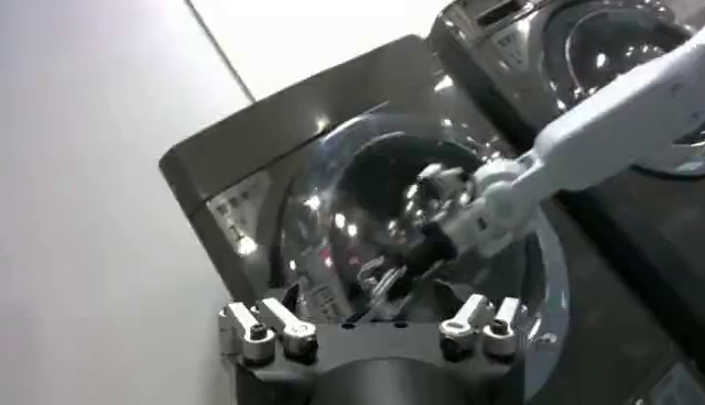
**Please report the distance between the lens and the door @ (364, 187).**
2.2 feet

**Is point (459, 51) nearer to the camera than point (553, 247), or the other way round?**
point (553, 247)

**Any idea how far point (553, 247) is from the door @ (364, 187)?**
1.1 feet

**distance from camera to point (58, 35)?**
5.0 feet

**which is nearer, point (110, 346) or point (109, 187)**
point (110, 346)

